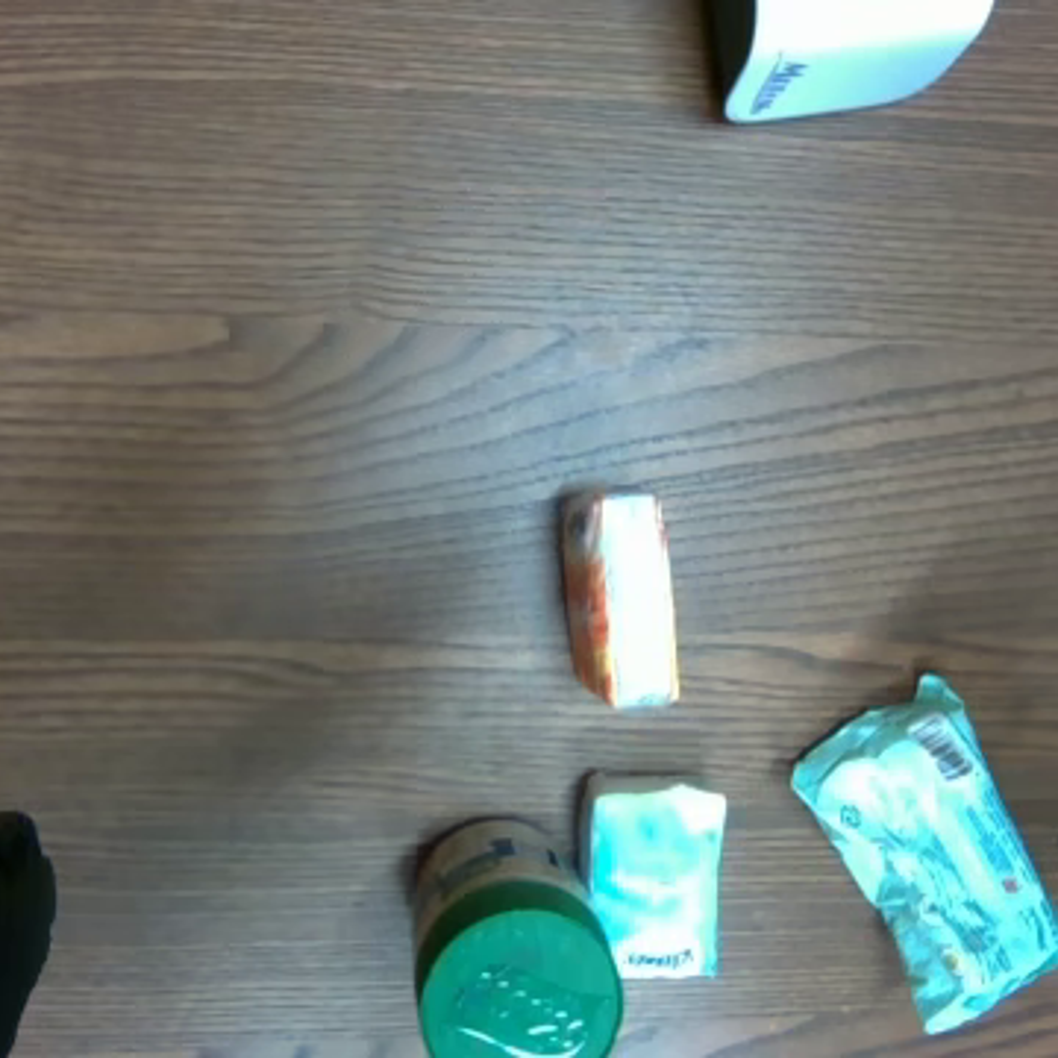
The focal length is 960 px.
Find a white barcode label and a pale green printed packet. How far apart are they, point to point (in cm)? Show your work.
White barcode label: pixel (933, 733), depth: about 37.3 cm
Pale green printed packet: pixel (894, 783), depth: about 37.0 cm
Offset across the image: about 2.5 cm
Depth offset = 37.3 - 37.0 = 0.3 cm
Distance = sqrt(offset across the image^2 + depth offset^2) = sqrt(2.5^2 + 0.3^2) = 2.5 cm
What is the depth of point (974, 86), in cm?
39.1
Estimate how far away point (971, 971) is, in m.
0.366
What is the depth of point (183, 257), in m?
0.356
